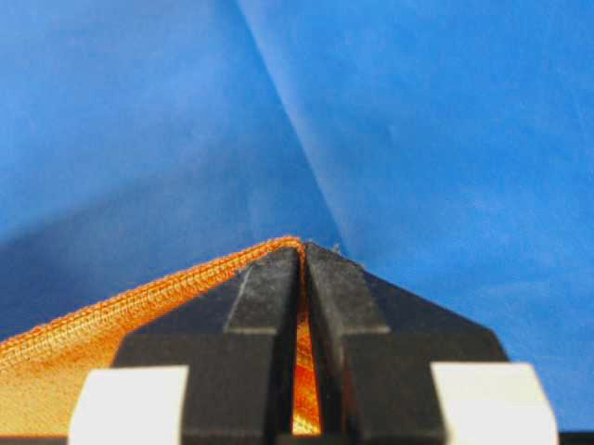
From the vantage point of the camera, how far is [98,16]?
0.280 metres

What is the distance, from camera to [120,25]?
0.916 feet

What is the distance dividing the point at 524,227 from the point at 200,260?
140mm

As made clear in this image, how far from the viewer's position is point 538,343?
0.251m

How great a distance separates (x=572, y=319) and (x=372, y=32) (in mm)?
155

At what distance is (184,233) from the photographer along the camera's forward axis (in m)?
0.258

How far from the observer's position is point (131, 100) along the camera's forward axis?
0.271 metres

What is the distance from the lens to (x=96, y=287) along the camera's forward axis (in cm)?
25.1

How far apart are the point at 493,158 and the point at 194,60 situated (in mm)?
142

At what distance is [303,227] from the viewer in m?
0.260

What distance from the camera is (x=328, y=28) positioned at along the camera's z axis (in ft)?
0.923

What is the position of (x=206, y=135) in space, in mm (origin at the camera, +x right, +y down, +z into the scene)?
(-39, -42, 268)

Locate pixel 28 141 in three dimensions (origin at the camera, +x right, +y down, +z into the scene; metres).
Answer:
(-0.117, -0.040, 0.266)

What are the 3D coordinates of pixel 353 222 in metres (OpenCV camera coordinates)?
(0.026, -0.004, 0.261)

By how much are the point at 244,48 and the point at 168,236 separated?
94 millimetres

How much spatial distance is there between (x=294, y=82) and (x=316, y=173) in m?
0.044

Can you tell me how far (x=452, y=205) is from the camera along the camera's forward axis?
263mm

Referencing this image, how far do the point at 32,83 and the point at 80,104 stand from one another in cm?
2.5
